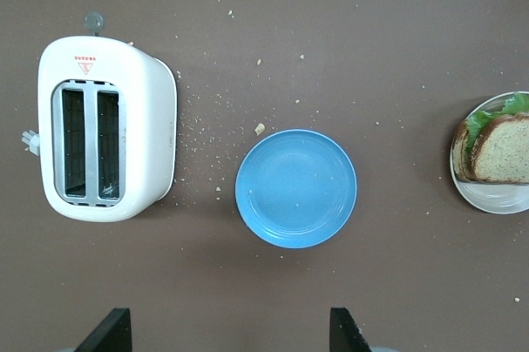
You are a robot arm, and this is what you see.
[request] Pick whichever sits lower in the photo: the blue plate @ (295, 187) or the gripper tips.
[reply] In the photo, the gripper tips appear lower than the blue plate @ (295, 187).
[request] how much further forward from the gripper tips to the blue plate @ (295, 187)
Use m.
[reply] 0.408m from the fingertips.
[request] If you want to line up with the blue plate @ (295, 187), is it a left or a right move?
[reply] The blue plate @ (295, 187)? right.
